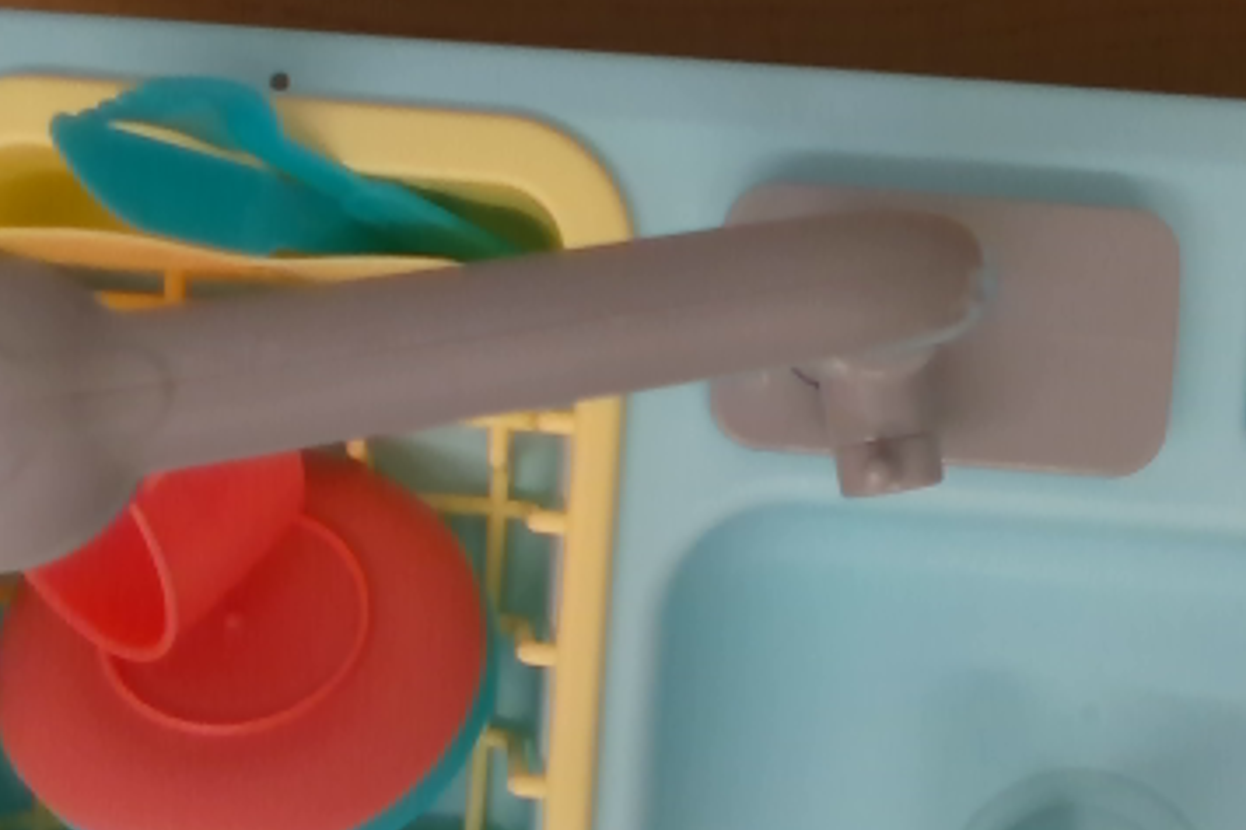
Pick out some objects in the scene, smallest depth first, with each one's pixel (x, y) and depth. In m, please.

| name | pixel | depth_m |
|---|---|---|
| red cup | [187, 541] | 0.387 |
| teal plastic utensil | [257, 190] | 0.400 |

